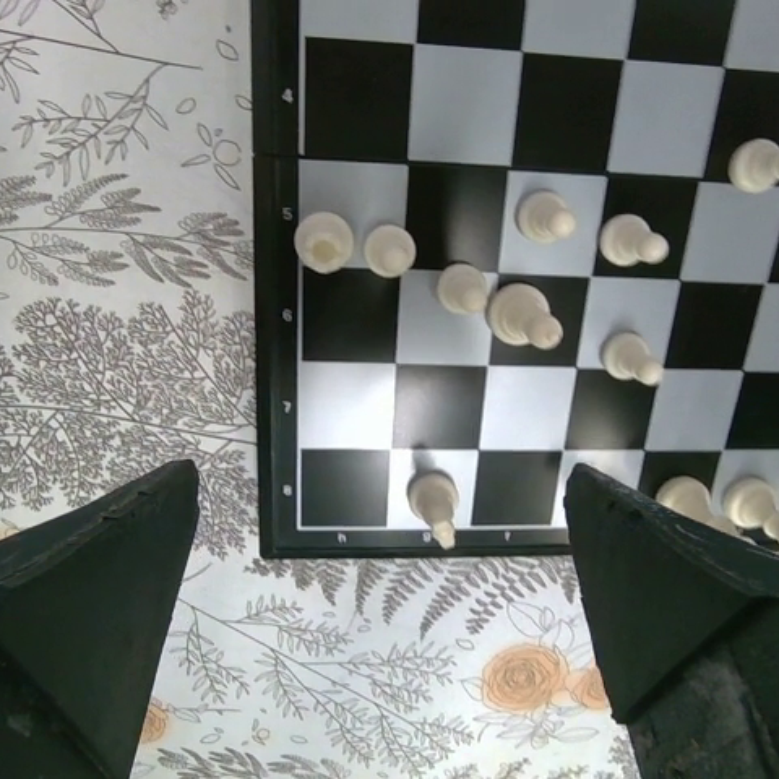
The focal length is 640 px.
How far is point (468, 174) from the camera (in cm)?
19.5
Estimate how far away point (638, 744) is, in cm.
10.5
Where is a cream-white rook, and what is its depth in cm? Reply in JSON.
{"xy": [521, 320], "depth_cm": 19.3}
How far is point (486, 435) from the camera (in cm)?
22.6
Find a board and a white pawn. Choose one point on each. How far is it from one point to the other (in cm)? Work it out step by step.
Board: at (421, 114), depth ≈ 18.7 cm
White pawn: at (760, 163), depth ≈ 19.3 cm
Difference across the image ≈ 10.5 cm
Depth difference = 19.3 − 18.7 = 0.6 cm
Distance = √(difference across the image² + depth difference²) = √(10.5² + 0.6²) = 10.5 cm
